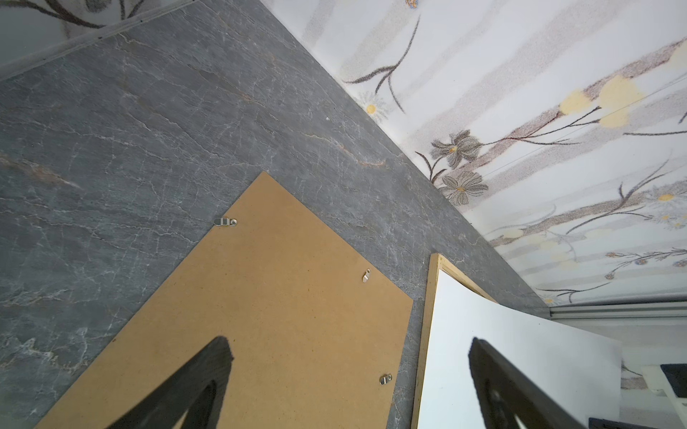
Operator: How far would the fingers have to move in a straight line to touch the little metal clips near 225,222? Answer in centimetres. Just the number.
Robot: 22.1
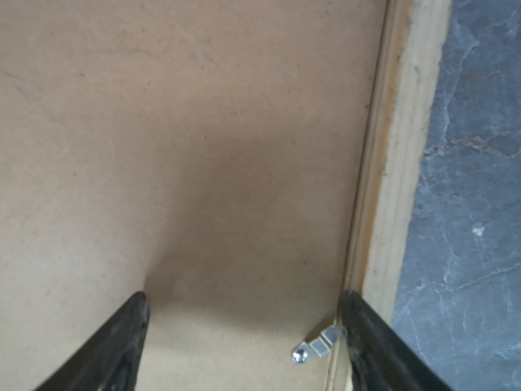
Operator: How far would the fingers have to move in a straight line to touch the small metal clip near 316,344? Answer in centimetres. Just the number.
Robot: 4.4
